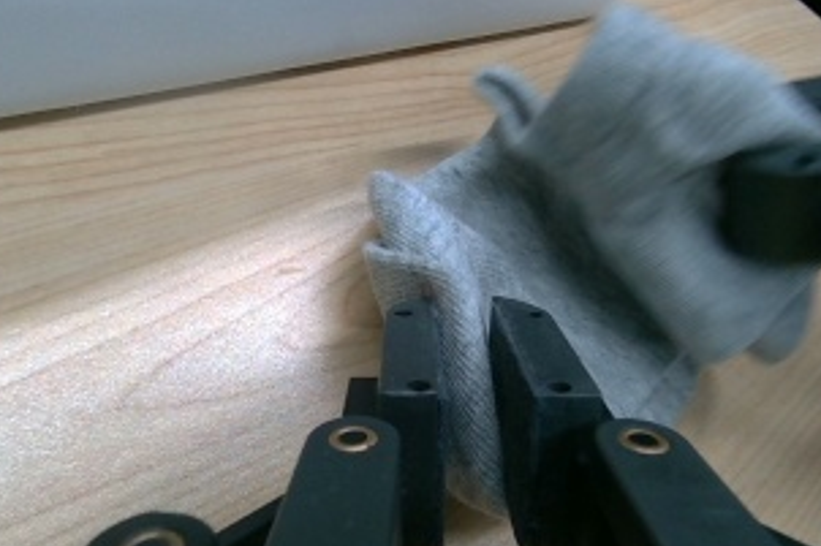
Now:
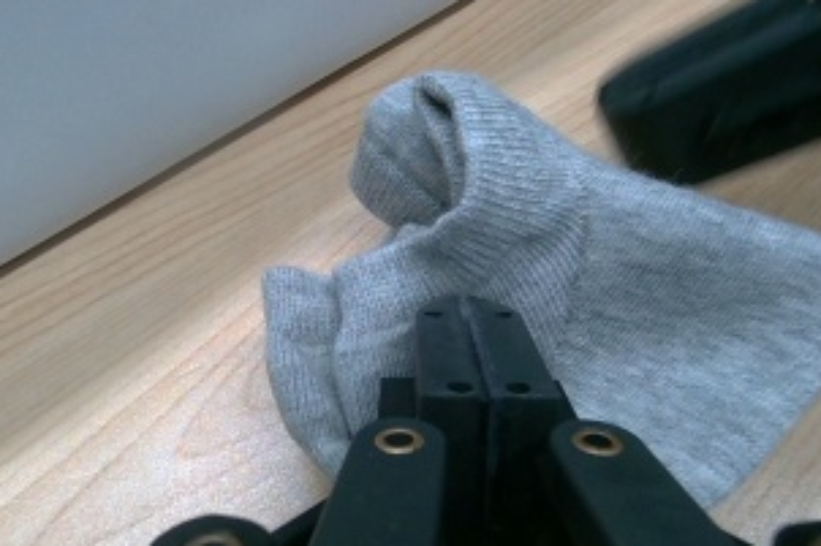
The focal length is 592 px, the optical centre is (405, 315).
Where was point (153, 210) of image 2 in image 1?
[256, 105]
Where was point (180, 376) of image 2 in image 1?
[283, 271]
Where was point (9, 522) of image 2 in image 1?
[105, 362]
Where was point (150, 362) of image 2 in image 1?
[253, 249]
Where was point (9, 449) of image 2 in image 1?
[104, 289]
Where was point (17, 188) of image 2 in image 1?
[164, 32]
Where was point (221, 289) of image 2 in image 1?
[322, 203]
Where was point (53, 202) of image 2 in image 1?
[181, 59]
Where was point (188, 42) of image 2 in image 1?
out of view
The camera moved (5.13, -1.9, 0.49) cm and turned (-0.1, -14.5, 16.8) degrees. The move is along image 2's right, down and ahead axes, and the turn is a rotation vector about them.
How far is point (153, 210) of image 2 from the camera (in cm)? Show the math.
Same point in image 1: (256, 105)
Lens distortion: small
Corrected for the turn = (256, 105) rotated by (0.1, 14.5, -16.8) degrees = (355, 141)
Disparity in x = 355 - 153 = 202 px
Pixels from centre = 355 - 405 = -50 px
Depth = (focal length * move right - pixels from centre * move ahead) / disparity = (592 * 5.13 - (-50) * 0.49) / 202 = (3036.96 - (-24.5)) / 202 = 3061.46 / 202 = 15.2 cm
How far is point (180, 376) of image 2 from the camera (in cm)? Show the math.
Same point in image 1: (283, 271)
Lens distortion: small
Corrected for the turn = (283, 271) rotated by (0.1, 14.5, -16.8) degrees = (425, 286)
Disparity in x = 425 - 180 = 245 px
Pixels from centre = 425 - 405 = 20 px
Depth = (focal length * move right - pixels from centre * move ahead) / disparity = (592 * 5.13 - 20 * 0.49) / 245 = (3036.96 - 9.8) / 245 = 3027.16 / 245 = 12.4 cm
